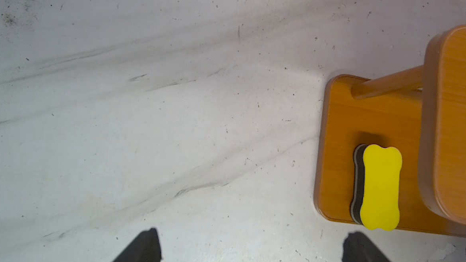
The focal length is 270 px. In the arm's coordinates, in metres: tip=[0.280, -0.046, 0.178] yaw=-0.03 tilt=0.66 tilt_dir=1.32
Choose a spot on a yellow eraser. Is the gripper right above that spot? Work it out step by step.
Yellow eraser: pixel (376, 160)
Where the gripper would land: (227, 183)
Gap right in the image ≈ 0.137 m
Gap up in the image ≈ 0.019 m
Image right, in the arm's axes = (cos(yaw), sin(yaw)) = (cos(-0.03), sin(-0.03)) = (1.000, -0.030)
Image up, in the arm's axes = (-sin(yaw), cos(yaw)) = (0.030, 1.000)
Move = gap right × image right + gap up × image up = 0.137 × (1.000, -0.030) + 0.019 × (0.030, 1.000) = (0.138, 0.015) m
Goal = tip + move = (0.280, -0.046) + (0.138, 0.015) = (0.418, -0.031) m
Distance to move = √(0.138² + 0.015²) = 0.139 m
Lined up (within 0.02 m)? 0.139 ≥ 0.02, so no
